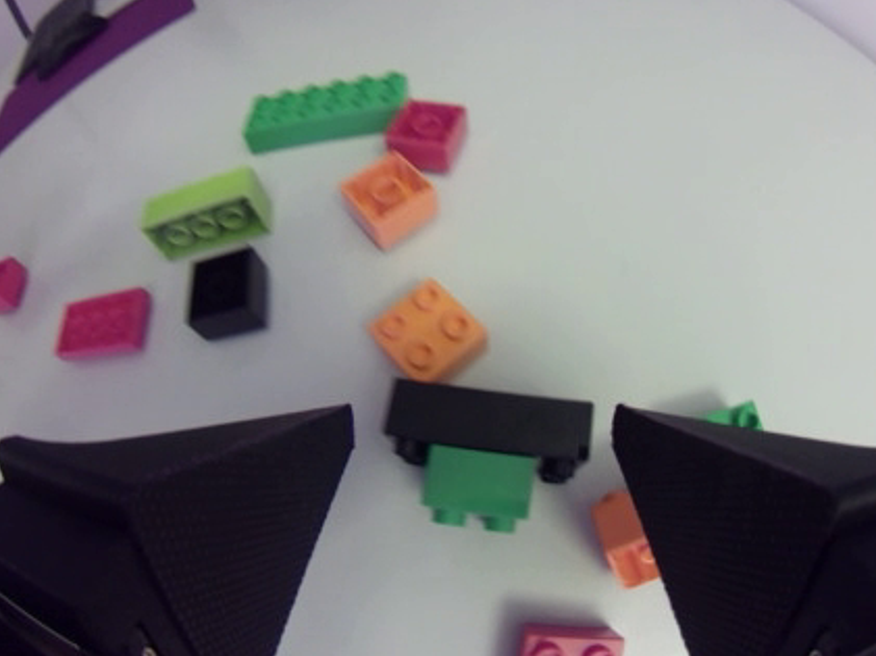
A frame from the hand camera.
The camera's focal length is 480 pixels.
[request] In the wrist camera image, which vertical direction is the orange brick @ (431, 338) from the green brick @ (348, 109)? Choose down or up.
A) up
B) down
[reply] B) down
[request] Is the orange brick @ (431, 338) too wide for fingers limited to a 10 millimetres opening?
A) Yes
B) No
[reply] A) Yes
[request] Seen from the wrist camera, is moving the lime brick @ (213, 213) toward the green brick @ (348, 109) a move to the right or to the left?
A) right
B) left
[reply] A) right
[request] In the displayed image, does the lime brick @ (213, 213) lie down or up relative to the orange brick @ (431, 338)?
A) up
B) down
[reply] A) up
[request] Is the lime brick @ (213, 213) sitting left or right of the orange brick @ (431, 338) in the photo?
A) right
B) left
[reply] B) left
